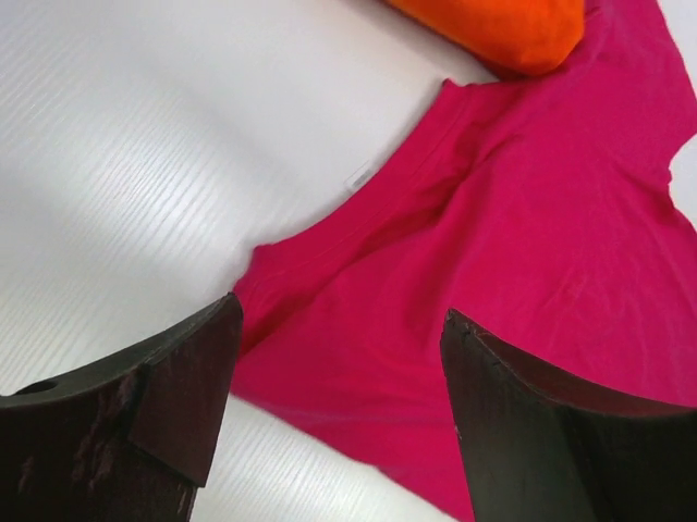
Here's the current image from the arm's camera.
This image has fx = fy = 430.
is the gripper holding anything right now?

No, the jaws are open with nothing gripped between them.

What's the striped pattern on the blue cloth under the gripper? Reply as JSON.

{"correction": "The cloth under the gripper is plain pinkish red, not blue, and it has no stripes."}

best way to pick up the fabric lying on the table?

Pinch a raised fold or an edge gently and lift slowly so it doesn't drag other things along.

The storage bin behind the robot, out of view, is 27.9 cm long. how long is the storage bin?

The storage bin is 27.9 cm long.

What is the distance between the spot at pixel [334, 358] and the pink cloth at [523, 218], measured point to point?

177mm

